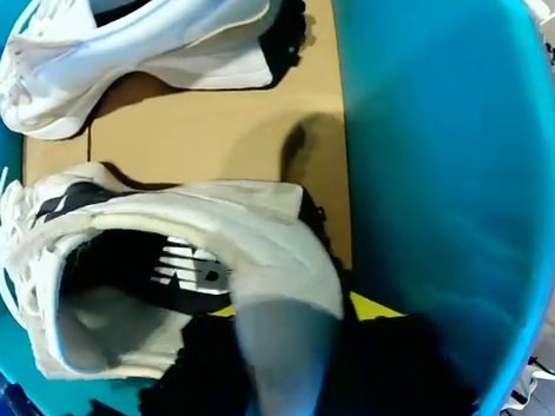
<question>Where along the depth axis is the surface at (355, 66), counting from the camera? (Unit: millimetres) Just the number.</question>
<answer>115</answer>
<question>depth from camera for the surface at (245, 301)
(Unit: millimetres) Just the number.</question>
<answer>68</answer>
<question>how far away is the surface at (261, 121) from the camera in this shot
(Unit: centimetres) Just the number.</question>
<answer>15.4</answer>
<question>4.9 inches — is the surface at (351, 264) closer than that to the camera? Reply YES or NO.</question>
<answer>NO</answer>
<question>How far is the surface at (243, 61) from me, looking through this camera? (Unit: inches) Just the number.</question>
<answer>4.9</answer>
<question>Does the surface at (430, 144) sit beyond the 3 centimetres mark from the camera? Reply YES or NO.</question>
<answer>YES</answer>
